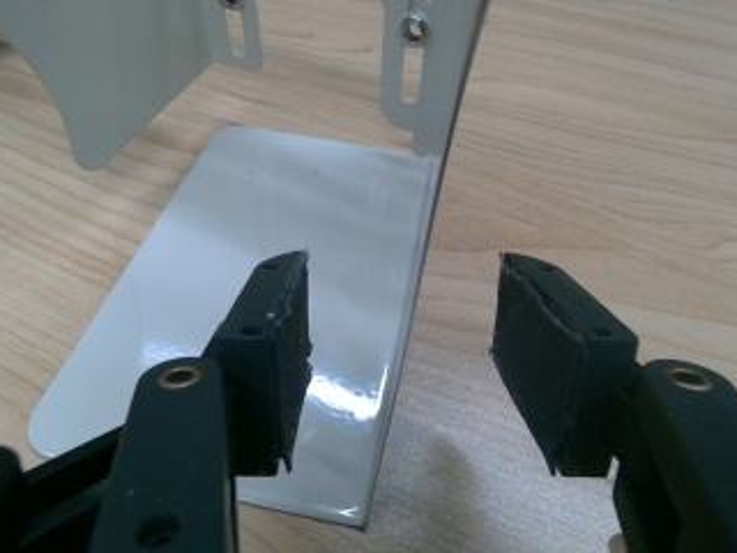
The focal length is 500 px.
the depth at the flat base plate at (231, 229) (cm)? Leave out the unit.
16.7
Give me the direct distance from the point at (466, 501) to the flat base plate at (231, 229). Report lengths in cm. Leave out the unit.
10.9
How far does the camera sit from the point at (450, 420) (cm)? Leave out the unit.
12.7
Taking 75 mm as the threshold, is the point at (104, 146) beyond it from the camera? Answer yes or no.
Yes.
